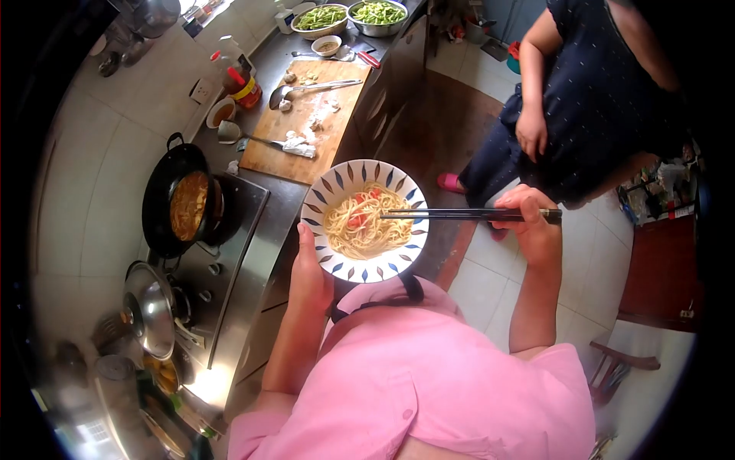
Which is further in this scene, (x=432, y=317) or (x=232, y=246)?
(x=232, y=246)

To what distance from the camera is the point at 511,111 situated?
1.649 ft

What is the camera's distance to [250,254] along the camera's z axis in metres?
0.69

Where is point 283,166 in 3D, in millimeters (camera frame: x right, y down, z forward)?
(-210, -190, 684)

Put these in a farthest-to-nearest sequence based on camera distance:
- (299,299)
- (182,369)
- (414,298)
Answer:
1. (182,369)
2. (414,298)
3. (299,299)

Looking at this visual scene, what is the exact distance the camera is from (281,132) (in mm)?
706

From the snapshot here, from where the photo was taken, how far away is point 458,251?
1342 millimetres

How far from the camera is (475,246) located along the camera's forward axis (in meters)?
1.28

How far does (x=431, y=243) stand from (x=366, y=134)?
793mm

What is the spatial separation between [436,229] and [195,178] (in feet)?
4.35

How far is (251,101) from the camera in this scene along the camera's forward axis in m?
0.76

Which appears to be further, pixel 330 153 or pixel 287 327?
pixel 330 153

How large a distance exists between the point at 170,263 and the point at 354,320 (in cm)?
55.0

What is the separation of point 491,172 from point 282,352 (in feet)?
3.00

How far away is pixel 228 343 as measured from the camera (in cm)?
66.1

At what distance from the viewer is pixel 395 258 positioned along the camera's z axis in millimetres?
333

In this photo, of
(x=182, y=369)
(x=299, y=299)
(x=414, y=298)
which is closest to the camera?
(x=299, y=299)

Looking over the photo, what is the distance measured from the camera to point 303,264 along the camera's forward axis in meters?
0.30

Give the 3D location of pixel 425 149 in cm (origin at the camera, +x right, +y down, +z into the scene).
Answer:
(48.5, -52.6, 144.0)

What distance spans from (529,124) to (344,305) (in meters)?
0.61

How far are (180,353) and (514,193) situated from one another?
1.11 m

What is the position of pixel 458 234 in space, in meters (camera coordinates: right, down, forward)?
(0.654, 0.037, 1.344)

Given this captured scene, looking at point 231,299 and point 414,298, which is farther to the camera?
point 231,299
